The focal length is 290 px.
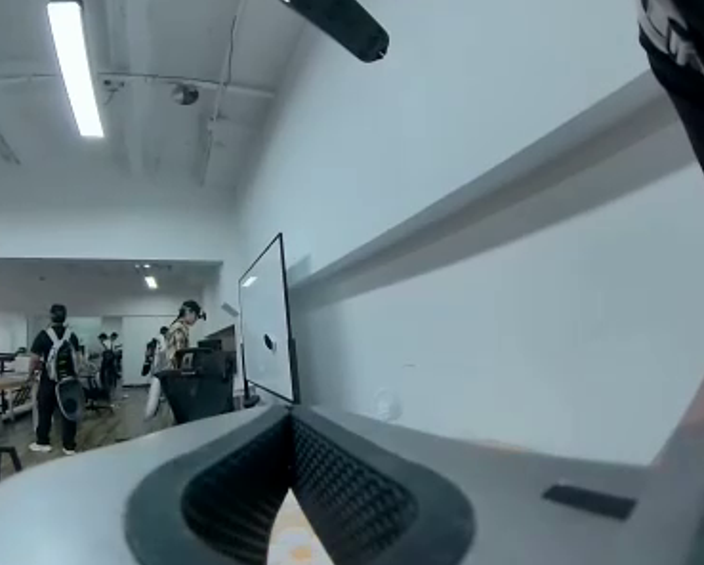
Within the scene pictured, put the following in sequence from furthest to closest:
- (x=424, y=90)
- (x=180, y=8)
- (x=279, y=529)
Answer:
1. (x=180, y=8)
2. (x=424, y=90)
3. (x=279, y=529)

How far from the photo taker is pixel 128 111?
172.5 centimetres

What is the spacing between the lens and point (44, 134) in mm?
1678

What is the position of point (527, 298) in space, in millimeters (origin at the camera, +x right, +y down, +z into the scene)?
(503, 50, 801)

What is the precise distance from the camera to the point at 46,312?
302.2 cm

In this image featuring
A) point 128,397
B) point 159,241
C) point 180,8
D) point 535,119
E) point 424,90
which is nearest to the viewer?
point 535,119

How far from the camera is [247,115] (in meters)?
2.142

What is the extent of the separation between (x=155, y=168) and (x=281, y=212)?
2.105 metres

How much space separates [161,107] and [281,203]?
1.519 m

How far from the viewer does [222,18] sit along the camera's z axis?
1.381m

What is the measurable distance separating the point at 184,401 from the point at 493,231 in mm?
1829

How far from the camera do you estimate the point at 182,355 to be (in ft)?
5.147

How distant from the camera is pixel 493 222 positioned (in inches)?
34.55

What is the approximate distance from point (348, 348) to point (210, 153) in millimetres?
2358

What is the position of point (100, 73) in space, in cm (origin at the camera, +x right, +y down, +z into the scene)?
(-169.3, -149.4, 122.0)

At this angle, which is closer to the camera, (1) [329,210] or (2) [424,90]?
(2) [424,90]

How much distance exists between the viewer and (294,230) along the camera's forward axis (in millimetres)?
1728

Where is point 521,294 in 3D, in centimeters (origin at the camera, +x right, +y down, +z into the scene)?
(49.4, 4.0, 81.7)

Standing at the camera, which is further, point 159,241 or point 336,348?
point 159,241

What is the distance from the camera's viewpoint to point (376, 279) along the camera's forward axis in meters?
1.358

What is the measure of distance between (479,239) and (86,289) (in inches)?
213.04

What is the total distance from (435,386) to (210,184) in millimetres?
3178

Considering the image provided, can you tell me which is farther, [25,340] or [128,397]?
[128,397]
